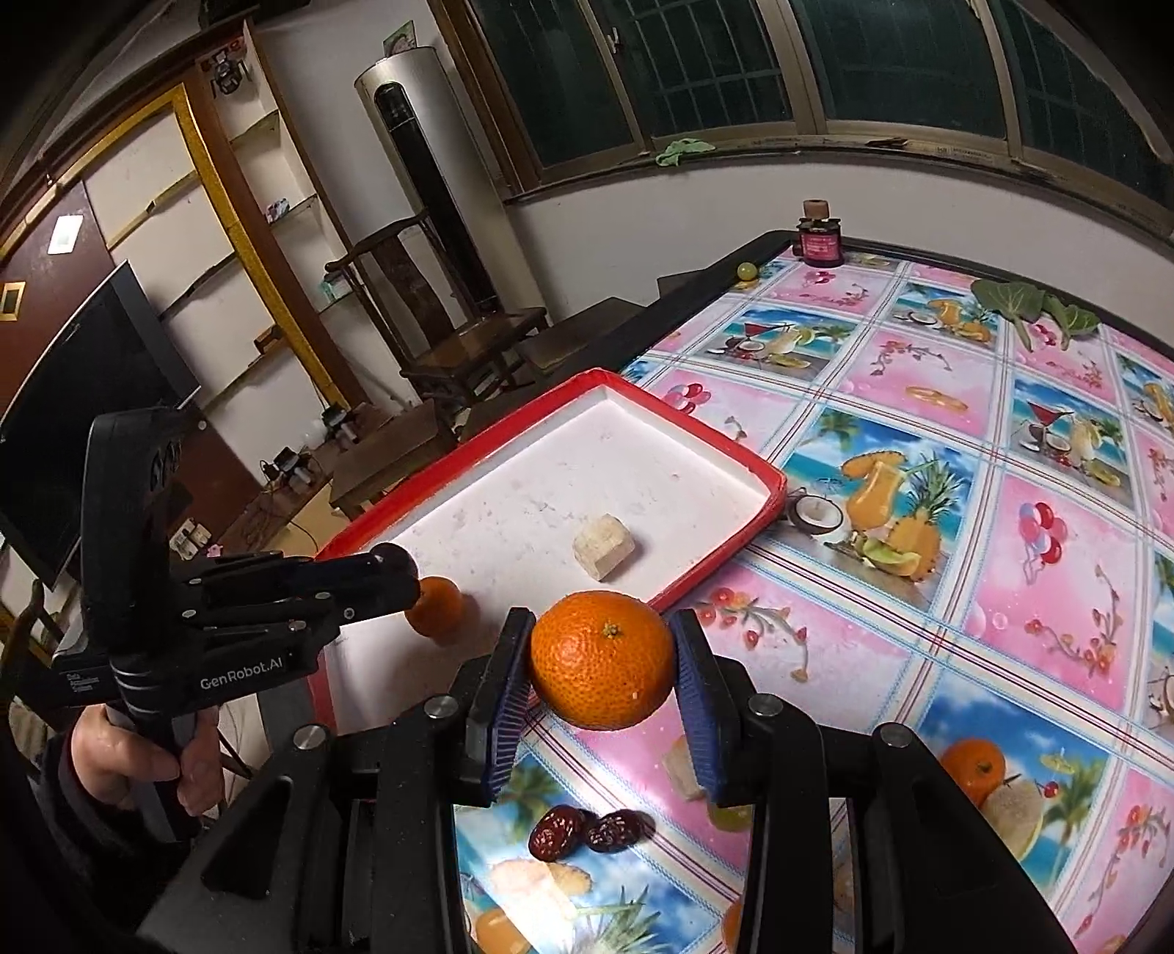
Give the 3D coordinates of the dark date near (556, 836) relative to the camera origin, in m, with the axis convention x forward, y left, z up.

0.153, 0.018, -0.139

